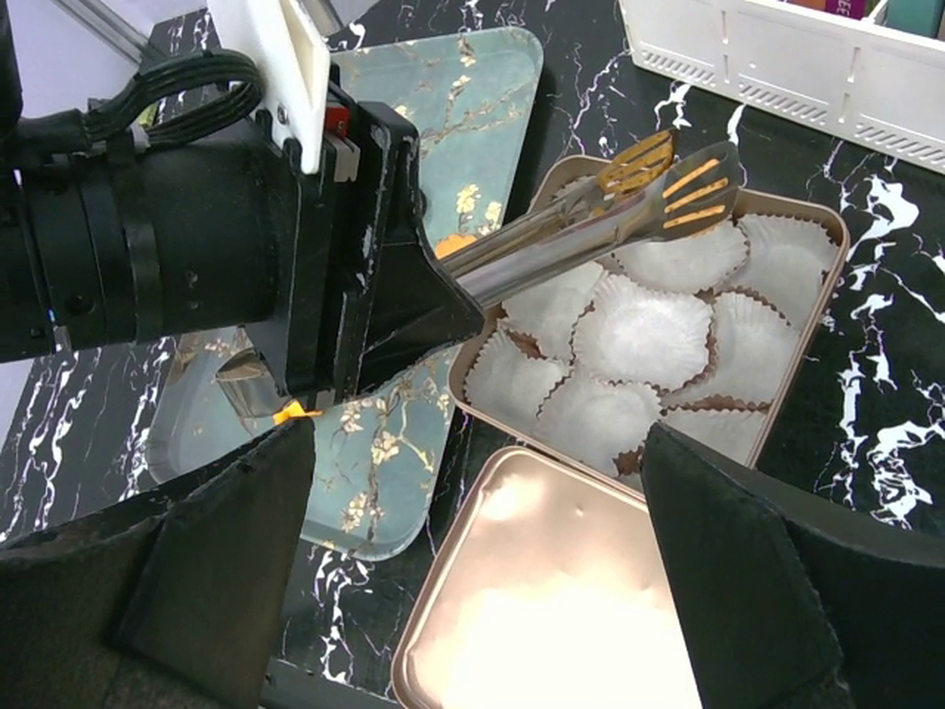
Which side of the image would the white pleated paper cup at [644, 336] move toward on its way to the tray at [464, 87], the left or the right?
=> left
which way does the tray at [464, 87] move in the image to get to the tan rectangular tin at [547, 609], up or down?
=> down
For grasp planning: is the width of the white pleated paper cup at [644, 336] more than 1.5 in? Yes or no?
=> yes
